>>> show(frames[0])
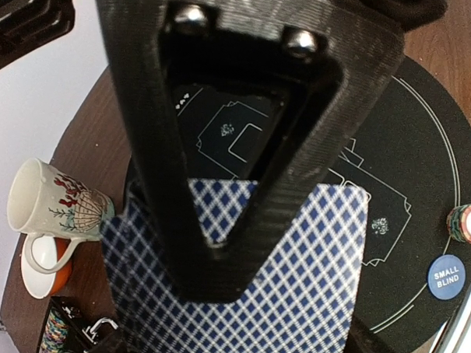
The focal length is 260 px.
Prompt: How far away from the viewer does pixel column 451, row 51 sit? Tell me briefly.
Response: Roughly 27.7 cm.

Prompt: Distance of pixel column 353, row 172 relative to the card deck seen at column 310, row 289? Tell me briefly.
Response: Approximately 24.1 cm.

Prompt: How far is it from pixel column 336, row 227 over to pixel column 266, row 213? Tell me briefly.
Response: I'd say 2.0 cm.

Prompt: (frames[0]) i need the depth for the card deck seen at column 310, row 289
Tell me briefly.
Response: Maybe 6.0 cm.

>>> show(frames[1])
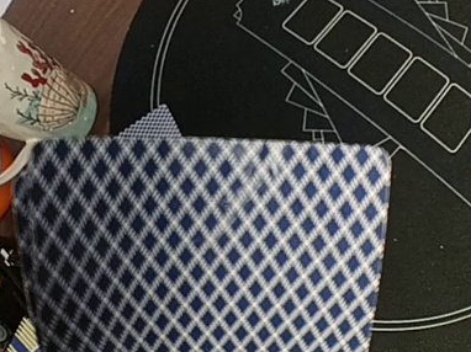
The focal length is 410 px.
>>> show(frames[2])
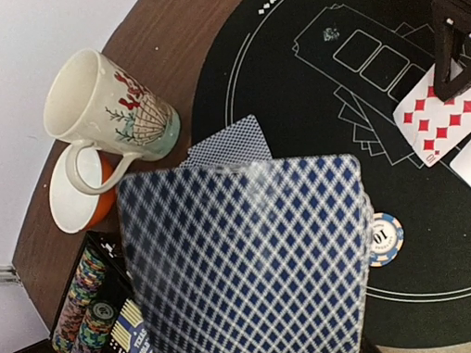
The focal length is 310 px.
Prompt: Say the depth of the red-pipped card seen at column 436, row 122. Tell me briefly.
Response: The camera is 23.5 cm from the red-pipped card seen at column 436, row 122.

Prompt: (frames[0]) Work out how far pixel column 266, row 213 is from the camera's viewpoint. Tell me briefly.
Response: I'd say 5.6 cm.

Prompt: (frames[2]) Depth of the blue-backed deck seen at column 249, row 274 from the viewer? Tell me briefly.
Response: I'd estimate 6.4 cm.

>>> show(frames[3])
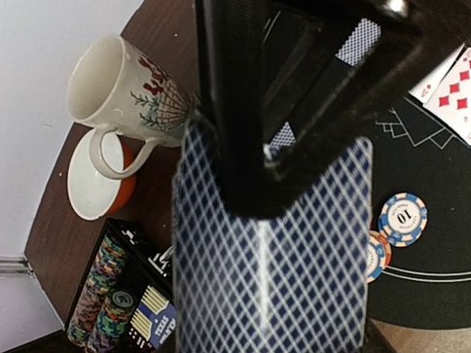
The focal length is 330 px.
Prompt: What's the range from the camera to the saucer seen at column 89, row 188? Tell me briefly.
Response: Depth: 41.7 cm.

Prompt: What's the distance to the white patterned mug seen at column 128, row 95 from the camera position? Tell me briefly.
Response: I'd say 27.8 cm.

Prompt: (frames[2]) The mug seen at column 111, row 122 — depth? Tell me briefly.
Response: Close to 27.2 cm.

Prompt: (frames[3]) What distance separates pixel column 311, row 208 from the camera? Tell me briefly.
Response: 7.4 cm.

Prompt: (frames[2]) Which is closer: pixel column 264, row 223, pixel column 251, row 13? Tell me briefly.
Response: Pretty sure it's pixel column 264, row 223.

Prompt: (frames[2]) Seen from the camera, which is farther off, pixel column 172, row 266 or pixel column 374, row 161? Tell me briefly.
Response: It's pixel column 374, row 161.

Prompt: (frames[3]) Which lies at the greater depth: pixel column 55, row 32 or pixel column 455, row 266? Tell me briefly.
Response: Pixel column 55, row 32 is the farther one.

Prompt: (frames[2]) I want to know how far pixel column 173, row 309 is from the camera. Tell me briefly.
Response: Approximately 6.4 cm.

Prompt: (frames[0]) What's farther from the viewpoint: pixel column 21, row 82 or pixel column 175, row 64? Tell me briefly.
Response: It's pixel column 21, row 82.

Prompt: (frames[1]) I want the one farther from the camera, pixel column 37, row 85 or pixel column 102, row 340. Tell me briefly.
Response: It would be pixel column 37, row 85.

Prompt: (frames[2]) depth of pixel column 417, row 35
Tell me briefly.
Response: Maybe 26.0 cm.

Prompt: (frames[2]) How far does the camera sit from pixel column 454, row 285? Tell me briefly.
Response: It's 20.9 cm away.

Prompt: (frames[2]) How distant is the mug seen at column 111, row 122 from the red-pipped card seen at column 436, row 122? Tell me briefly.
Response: Best guess: 29.5 cm.

